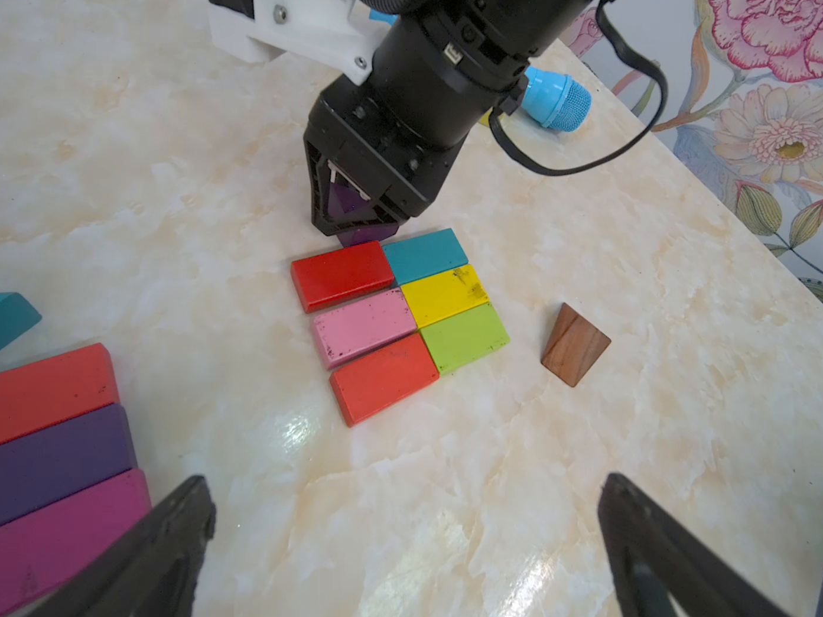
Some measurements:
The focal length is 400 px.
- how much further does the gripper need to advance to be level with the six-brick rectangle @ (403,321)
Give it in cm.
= 14.9
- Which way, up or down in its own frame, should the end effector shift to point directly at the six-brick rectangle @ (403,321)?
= down
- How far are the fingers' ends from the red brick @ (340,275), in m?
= 0.169
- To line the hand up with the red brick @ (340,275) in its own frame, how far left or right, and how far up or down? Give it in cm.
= left by 4.3 and down by 2.6
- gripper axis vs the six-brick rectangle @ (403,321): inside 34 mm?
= Nope.
